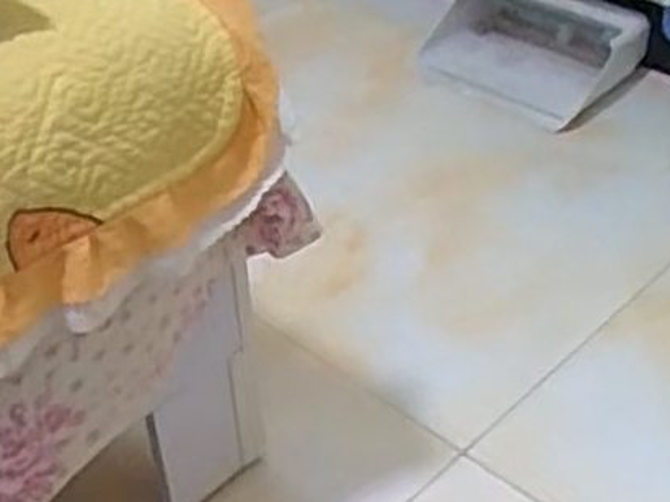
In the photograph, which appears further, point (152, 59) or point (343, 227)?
point (343, 227)

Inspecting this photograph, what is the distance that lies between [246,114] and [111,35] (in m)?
0.103

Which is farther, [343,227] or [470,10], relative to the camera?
[470,10]

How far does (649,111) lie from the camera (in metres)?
1.383

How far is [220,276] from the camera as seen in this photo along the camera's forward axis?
85.1 cm

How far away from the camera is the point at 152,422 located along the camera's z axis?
89.1 centimetres

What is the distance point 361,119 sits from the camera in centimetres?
149.4

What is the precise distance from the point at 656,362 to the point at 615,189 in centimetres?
29.7

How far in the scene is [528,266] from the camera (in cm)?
123.9

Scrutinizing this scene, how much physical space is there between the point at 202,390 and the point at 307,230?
0.160 meters

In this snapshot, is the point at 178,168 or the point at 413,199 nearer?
the point at 178,168

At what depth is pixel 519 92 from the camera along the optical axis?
1527 mm

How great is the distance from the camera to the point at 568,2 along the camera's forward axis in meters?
1.554

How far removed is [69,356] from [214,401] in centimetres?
20.2

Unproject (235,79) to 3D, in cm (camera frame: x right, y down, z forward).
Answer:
(-6.8, -11.7, 75.4)

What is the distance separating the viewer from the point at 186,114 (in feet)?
2.424

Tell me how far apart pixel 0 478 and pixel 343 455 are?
1.253ft

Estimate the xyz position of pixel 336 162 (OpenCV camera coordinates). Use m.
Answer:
(0.003, -0.121, 1.509)

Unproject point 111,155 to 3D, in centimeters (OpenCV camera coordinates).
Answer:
(-14.1, -6.0, 69.5)

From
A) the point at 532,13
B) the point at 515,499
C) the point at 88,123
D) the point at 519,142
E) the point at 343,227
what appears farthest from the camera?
the point at 532,13

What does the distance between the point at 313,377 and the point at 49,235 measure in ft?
1.647

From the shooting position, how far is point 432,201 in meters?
1.312

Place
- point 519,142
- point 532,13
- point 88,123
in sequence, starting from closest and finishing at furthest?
1. point 88,123
2. point 519,142
3. point 532,13
